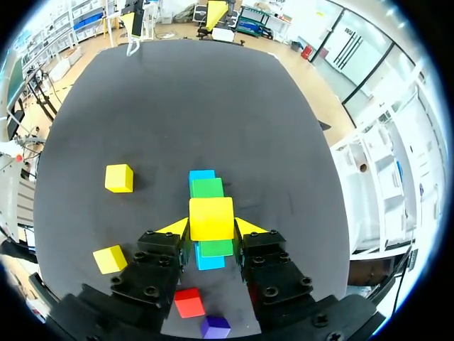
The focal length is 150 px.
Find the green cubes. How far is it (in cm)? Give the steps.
Position in the image: (207, 187)
Edge pixels: (190, 188), (222, 187)
Size in pixels = √((222 - 190)² + (188 - 187)²) = 32 px
Physical size ≈ 3.0 cm
Depth = focal length × physical size / size in pixels = 150 × 3.0 / 32 = 14.1 cm
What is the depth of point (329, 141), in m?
1.54
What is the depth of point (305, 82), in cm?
203.0
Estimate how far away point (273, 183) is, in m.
0.23
